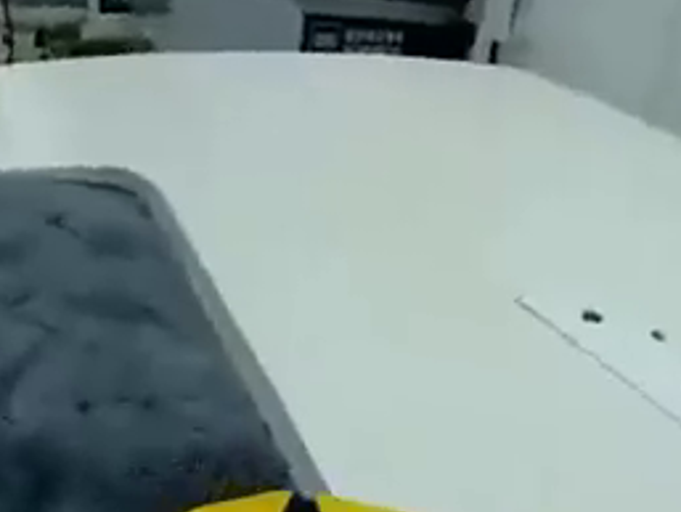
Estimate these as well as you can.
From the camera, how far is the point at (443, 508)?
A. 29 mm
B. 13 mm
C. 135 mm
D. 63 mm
C
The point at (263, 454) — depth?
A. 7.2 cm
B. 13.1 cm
B
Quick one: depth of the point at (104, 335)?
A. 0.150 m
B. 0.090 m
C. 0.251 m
A
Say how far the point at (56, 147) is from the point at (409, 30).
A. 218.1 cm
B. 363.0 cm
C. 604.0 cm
A
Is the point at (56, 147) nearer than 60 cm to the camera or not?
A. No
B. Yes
B
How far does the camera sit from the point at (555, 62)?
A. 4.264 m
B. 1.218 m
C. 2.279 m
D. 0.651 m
C
